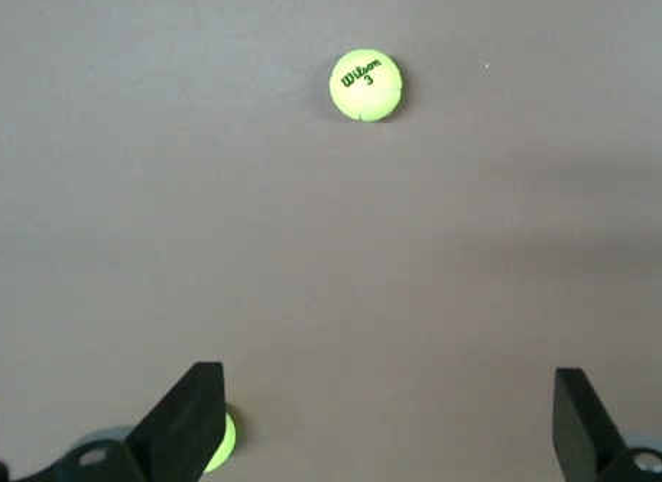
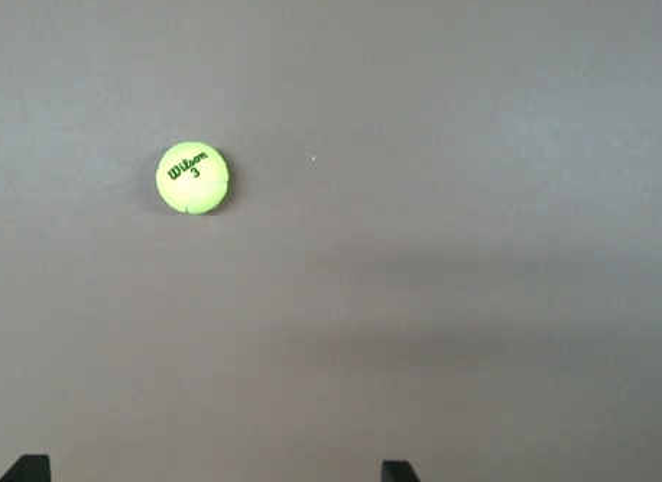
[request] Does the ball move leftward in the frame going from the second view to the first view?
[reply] no
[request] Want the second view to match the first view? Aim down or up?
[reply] down
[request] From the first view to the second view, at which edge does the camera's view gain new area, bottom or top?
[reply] top
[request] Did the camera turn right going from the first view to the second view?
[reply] yes
